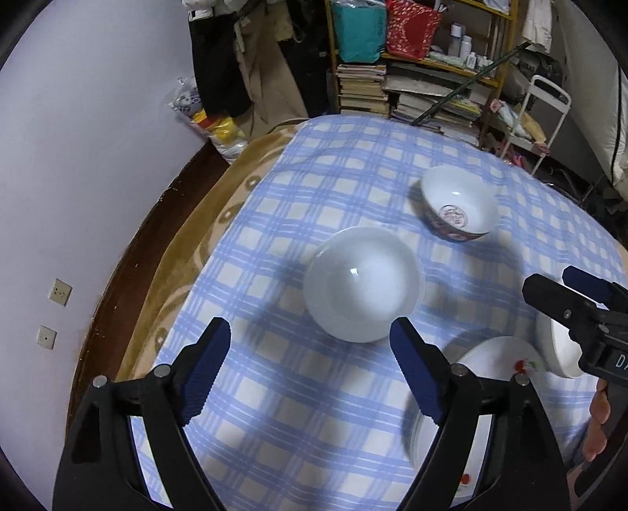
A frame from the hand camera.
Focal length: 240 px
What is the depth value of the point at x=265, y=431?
0.203 m.
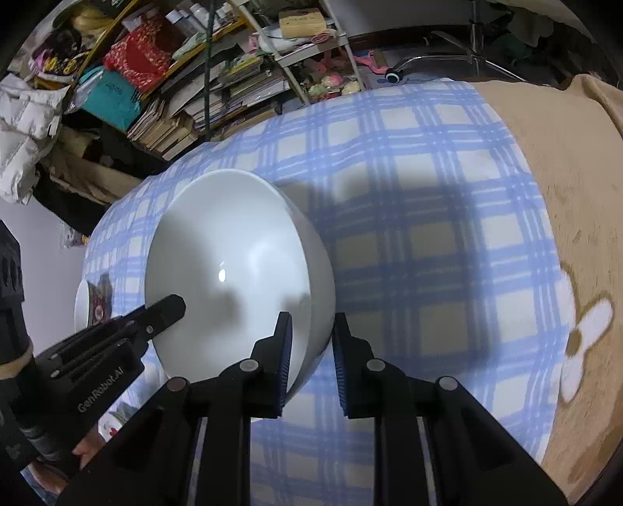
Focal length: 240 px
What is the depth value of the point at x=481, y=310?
0.112 m.
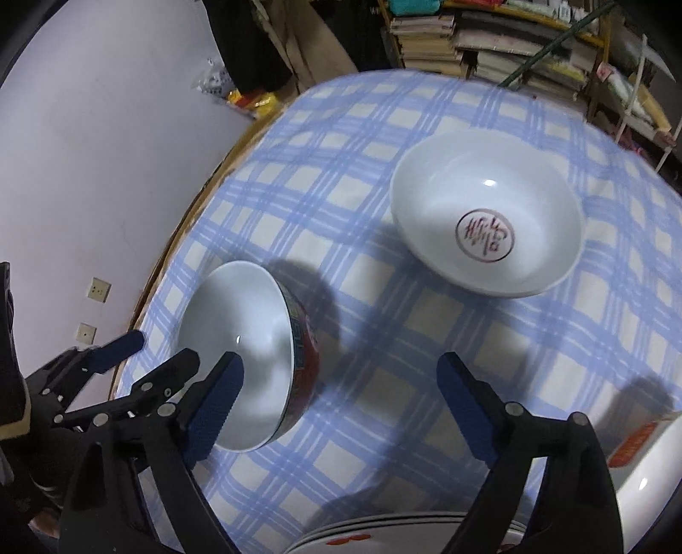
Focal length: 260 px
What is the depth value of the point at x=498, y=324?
0.138 m.
